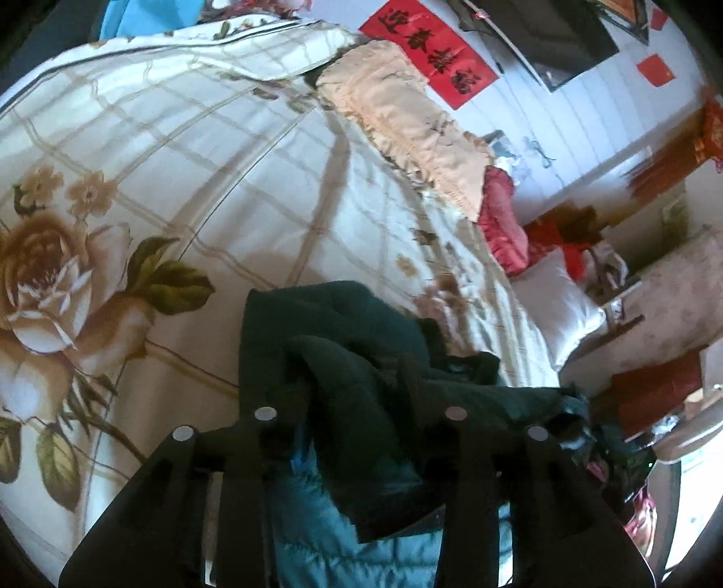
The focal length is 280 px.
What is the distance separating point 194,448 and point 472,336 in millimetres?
416

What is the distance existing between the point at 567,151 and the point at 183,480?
4.574ft

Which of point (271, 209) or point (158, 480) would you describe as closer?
point (158, 480)

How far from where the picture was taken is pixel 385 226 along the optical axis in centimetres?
40.4

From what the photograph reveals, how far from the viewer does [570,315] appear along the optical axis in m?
0.80

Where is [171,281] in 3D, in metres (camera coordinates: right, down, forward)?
(-0.142, -0.012, 0.179)

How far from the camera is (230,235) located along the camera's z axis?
23.1cm

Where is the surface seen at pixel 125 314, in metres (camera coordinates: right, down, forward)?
(-0.163, 0.013, 0.146)

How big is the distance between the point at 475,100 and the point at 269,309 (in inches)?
43.56

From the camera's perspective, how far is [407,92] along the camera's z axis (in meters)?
0.66

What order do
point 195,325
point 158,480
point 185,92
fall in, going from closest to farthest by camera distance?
point 158,480 → point 195,325 → point 185,92

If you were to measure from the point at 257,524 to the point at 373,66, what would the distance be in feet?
2.94

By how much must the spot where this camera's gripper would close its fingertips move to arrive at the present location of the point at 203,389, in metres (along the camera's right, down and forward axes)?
(-0.108, 0.030, 0.037)

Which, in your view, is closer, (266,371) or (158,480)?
(158,480)

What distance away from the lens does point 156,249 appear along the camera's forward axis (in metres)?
0.18

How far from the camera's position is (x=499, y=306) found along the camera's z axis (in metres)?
0.55

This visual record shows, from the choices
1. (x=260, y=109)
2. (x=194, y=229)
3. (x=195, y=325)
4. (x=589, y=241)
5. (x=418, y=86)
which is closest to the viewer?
(x=195, y=325)

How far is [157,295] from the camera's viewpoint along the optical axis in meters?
0.17

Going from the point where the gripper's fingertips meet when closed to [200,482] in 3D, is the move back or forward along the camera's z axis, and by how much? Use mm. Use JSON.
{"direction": "back", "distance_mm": 75}

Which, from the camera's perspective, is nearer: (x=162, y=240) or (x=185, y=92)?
(x=162, y=240)

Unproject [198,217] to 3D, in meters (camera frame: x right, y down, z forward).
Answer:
(-0.144, -0.071, 0.214)

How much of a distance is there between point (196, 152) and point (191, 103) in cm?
11.4

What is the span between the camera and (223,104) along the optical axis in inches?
11.67

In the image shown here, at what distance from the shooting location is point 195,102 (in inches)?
10.34

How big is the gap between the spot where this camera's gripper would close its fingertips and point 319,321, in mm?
76

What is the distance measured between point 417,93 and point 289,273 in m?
0.79

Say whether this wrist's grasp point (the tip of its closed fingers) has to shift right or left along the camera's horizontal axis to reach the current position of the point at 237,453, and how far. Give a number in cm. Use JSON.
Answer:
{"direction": "left", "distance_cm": 3.3}
